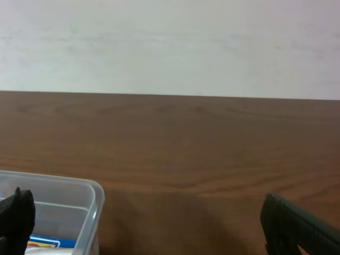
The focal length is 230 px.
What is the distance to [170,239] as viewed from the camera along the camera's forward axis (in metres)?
0.264

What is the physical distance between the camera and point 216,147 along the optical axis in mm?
429

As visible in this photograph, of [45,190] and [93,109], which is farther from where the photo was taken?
[93,109]

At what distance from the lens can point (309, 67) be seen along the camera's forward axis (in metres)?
0.595

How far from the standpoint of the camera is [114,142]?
42.2cm

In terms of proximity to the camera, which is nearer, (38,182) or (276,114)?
(38,182)

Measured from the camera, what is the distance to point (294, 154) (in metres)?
0.423

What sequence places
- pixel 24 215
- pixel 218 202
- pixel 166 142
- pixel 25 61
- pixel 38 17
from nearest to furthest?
1. pixel 24 215
2. pixel 218 202
3. pixel 166 142
4. pixel 38 17
5. pixel 25 61

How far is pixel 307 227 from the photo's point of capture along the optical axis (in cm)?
7.4

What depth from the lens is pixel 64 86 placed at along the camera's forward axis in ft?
1.961

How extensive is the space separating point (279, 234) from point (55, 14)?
0.601 m

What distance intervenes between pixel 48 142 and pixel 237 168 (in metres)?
0.338

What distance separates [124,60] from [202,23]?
0.201 m

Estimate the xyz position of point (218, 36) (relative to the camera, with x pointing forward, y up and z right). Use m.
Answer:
(0.549, 0.212, 0.110)

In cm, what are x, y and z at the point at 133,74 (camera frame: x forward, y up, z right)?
(58.8, 13.7, -9.7)

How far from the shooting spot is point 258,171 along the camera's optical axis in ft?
1.240

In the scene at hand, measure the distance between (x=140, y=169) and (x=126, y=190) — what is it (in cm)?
4.9

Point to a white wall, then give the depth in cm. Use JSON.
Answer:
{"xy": [149, 43], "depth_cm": 54.9}
